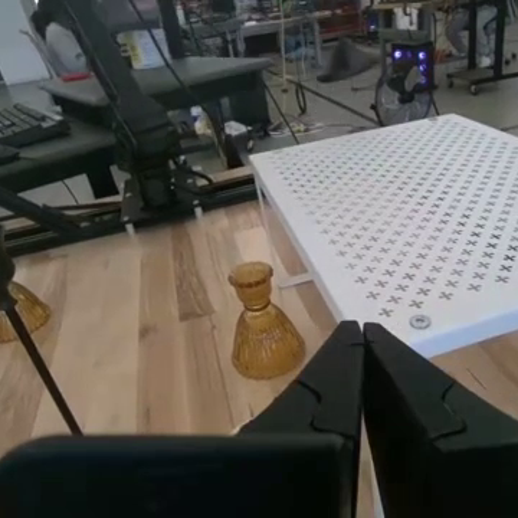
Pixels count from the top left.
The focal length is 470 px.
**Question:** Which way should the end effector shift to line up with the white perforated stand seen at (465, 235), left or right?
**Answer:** Right.

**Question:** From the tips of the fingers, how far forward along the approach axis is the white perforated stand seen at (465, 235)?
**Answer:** 6.5 inches.

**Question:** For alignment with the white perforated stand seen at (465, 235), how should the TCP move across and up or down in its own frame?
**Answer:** Right 3.0 inches, down 1.0 inches.

